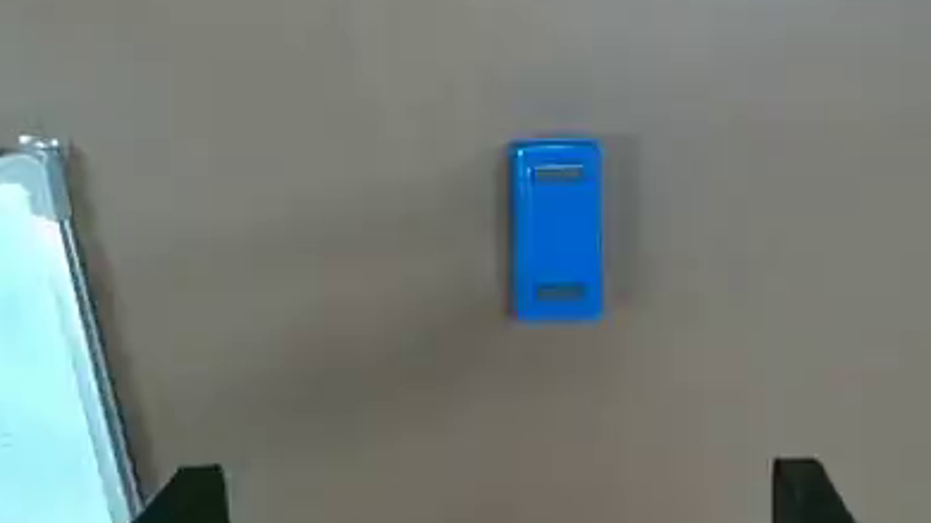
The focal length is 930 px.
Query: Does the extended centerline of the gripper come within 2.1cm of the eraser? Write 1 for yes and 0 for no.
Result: 0
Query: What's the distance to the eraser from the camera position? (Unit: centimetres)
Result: 54.9
